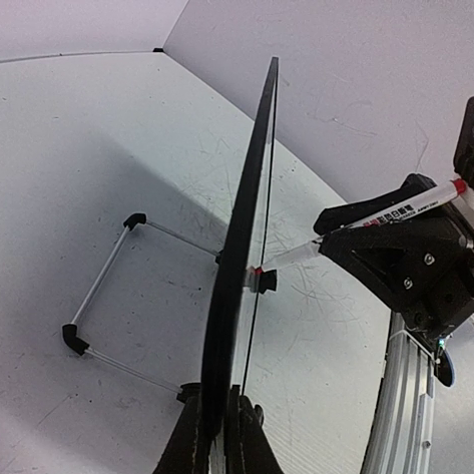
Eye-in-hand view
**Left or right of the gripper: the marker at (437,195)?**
Right

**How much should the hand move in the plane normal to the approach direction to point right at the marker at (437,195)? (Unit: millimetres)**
116 millimetres to the right, 38 millimetres up

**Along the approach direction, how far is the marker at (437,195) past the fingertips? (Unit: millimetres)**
90 millimetres

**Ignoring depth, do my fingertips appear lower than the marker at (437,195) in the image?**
Yes

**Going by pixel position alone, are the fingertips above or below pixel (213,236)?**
Below

